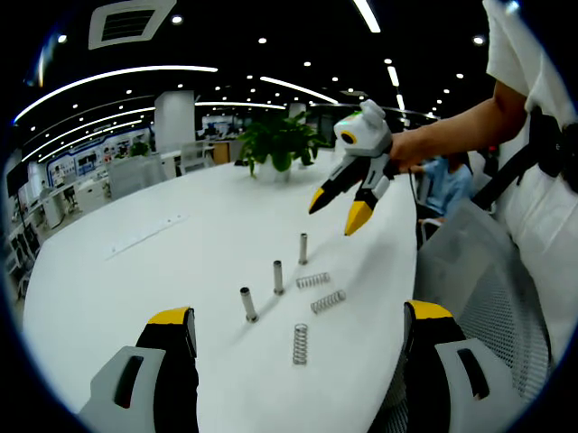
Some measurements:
Operator: Give me the depth of the spot at (x=235, y=284). (in centimeters) Round it.
Robot: approximately 29 cm
Operator: Kindly provide the distance between the spot at (x=447, y=180) and the spot at (x=391, y=352). (in centimeters) Round it.
Robot: approximately 109 cm
Operator: How far are the spot at (x=219, y=91) and the spot at (x=235, y=284) from each other in centimeters? Round it.
Robot: approximately 650 cm
Operator: Is the spot at (x=199, y=152) further back in the scene than the spot at (x=447, y=180)? Answer yes or no.
Robot: yes
